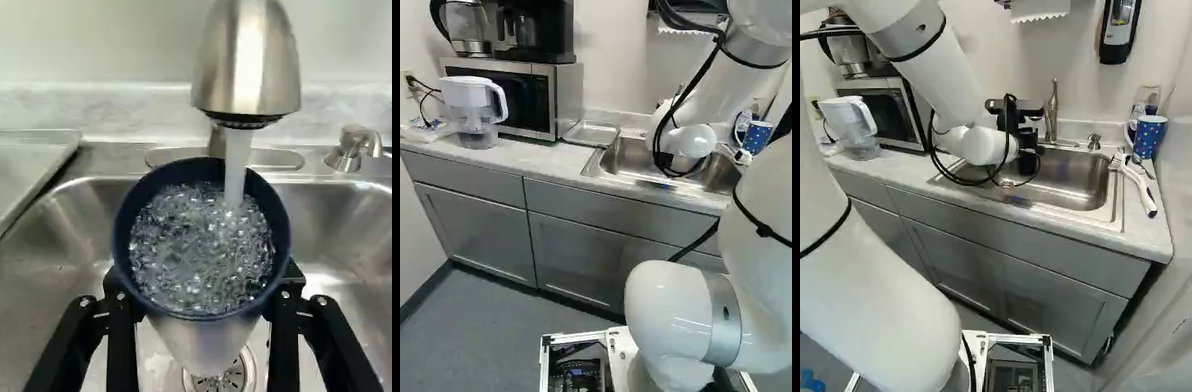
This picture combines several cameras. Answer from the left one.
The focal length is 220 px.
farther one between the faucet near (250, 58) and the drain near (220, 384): drain
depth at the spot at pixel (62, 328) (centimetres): 10.5
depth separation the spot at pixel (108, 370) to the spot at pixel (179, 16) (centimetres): 24.0
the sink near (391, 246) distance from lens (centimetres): 31.0
